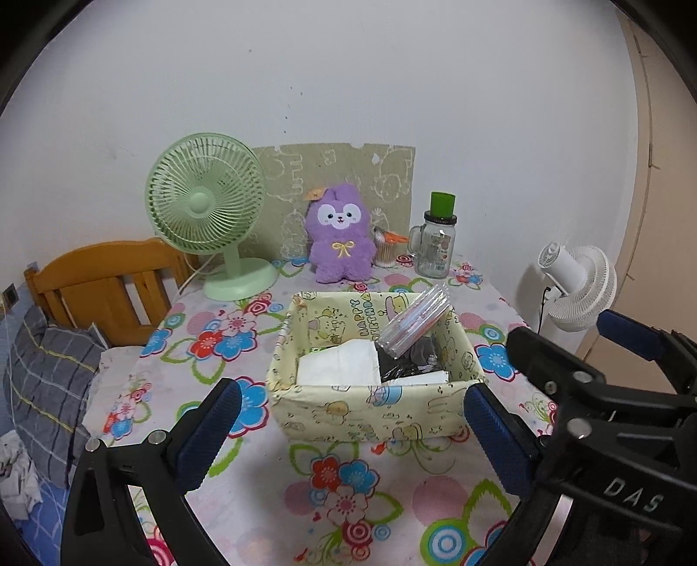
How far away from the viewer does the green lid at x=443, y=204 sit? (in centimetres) 49.5cm
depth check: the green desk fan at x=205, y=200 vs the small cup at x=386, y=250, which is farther the small cup
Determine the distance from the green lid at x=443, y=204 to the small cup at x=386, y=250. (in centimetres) 16.7cm
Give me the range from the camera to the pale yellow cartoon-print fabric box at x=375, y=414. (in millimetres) 222mm
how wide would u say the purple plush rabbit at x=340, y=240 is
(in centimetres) 12.1cm
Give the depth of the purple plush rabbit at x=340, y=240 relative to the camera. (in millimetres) 524mm
